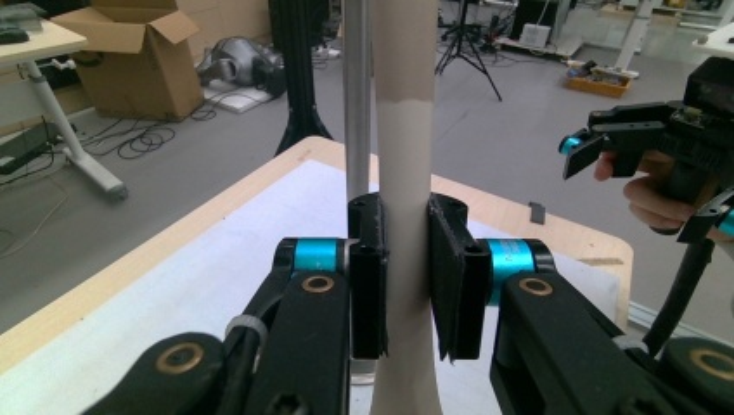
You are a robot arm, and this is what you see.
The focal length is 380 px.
front-most of the spot at pixel (x=272, y=192), the spatula handle @ (x=404, y=173) = spatula handle @ (x=404, y=173)
distance between the spot at pixel (x=272, y=192) and the spatula handle @ (x=404, y=173) (mm) = 531
closer one (the spot at pixel (x=7, y=180), the spot at pixel (x=286, y=56)) = spot at pixel (x=286, y=56)
the spot at pixel (x=641, y=66) z-depth (mm) = 3083
the spot at pixel (x=243, y=351) depth estimate (mm) = 60
the spot at pixel (x=163, y=151) range from camera (mm) = 1890
measured depth of the spot at pixel (x=35, y=391) (mm) = 353
